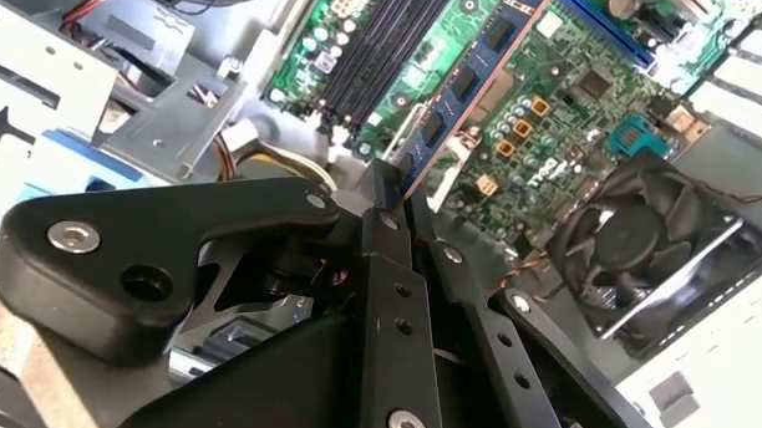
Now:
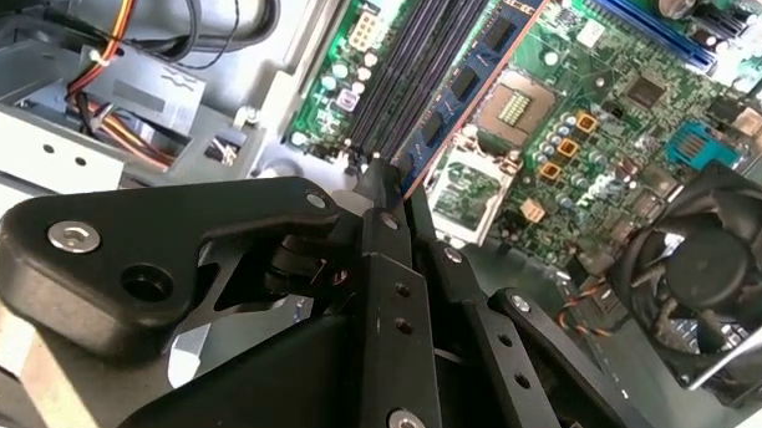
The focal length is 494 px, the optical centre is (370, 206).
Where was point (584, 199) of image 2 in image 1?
[535, 180]
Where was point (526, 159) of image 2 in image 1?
[484, 136]
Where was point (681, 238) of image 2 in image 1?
[611, 213]
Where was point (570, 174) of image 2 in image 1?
[524, 155]
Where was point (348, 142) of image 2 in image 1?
[322, 102]
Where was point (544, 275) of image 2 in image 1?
[494, 250]
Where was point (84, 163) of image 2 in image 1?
[81, 68]
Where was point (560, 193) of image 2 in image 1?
[514, 171]
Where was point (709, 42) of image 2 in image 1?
[650, 44]
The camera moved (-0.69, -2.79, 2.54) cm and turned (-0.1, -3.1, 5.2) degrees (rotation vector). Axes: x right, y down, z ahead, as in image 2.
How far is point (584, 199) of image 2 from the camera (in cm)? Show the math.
Match in image 1: (535, 180)
Lens distortion: small
Without the rotation = (535, 180) rotated by (0.1, 3.1, -5.2) degrees = (562, 162)
Shift in y = 162 - 199 = -37 px
Pixels from centre = 162 - 206 = -44 px
Depth = (focal length × move down - pixels from centre × move ahead) / shift = (494 × (-2.79) - (-44) × 2.54) / (-37) = (-1378.26 - (-111.76)) / (-37) = -1266.5 / (-37) = 34.2 cm
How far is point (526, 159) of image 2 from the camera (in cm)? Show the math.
Match in image 1: (484, 136)
Lens distortion: small
Without the rotation = (484, 136) rotated by (0.1, 3.1, -5.2) degrees = (506, 123)
Shift in y = 123 - 159 = -36 px
Pixels from centre = 123 - 206 = -83 px
Depth = (focal length × move down - pixels from centre × move ahead) / shift = (494 × (-2.79) - (-83) × 2.54) / (-36) = (-1378.26 - (-210.82)) / (-36) = -1167.44 / (-36) = 32.4 cm
